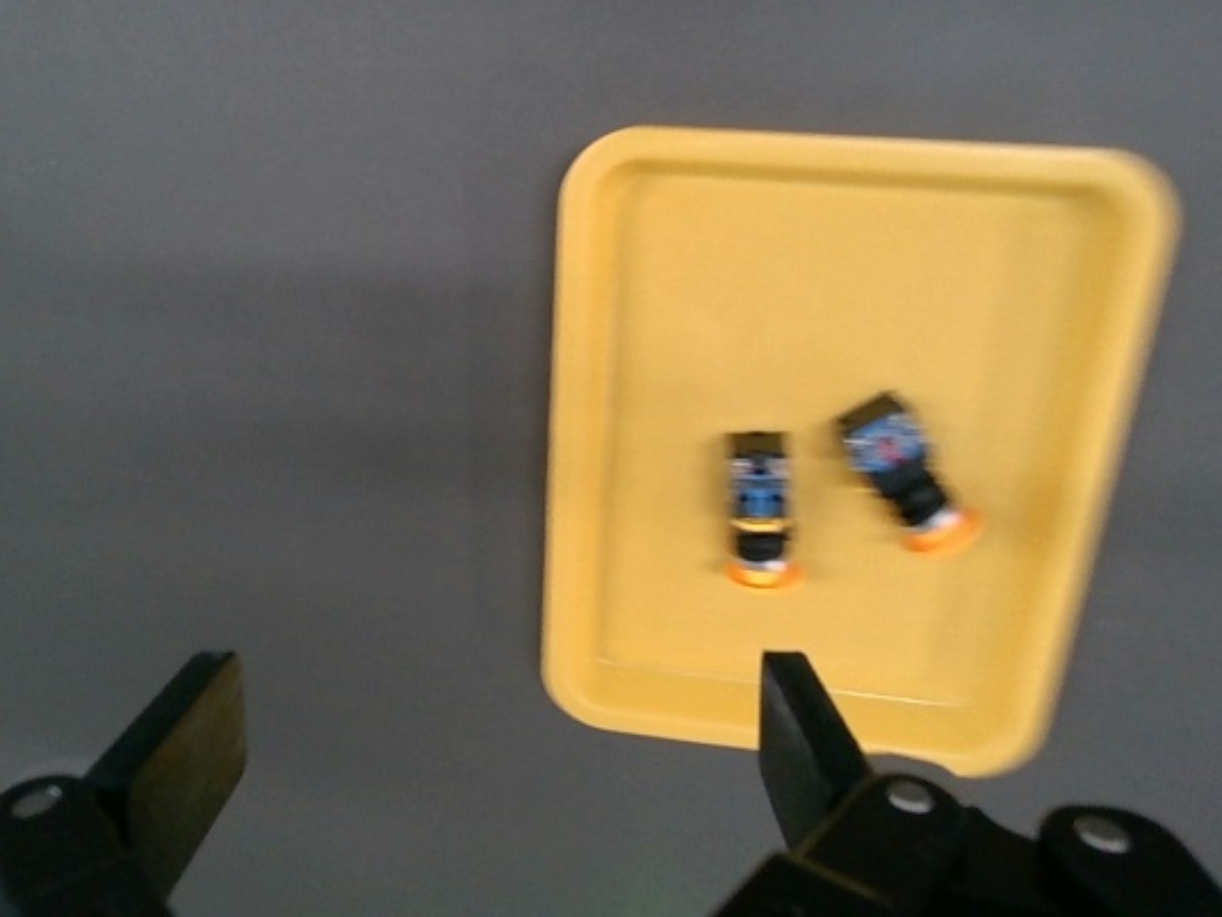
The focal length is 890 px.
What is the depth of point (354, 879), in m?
0.617
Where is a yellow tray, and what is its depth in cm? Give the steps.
Pixel: (755, 279)
Endpoints: (553, 438), (1113, 466)
Size in pixels = sqrt((1113 - 553)^2 + (466 - 438)^2) = 561 px
Actual size: about 27.7 cm
Distance from the camera = focal length * actual size / size in pixels = 890 * 27.7 / 561 = 43.9 cm
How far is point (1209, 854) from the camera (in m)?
0.501
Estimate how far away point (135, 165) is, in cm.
47.9
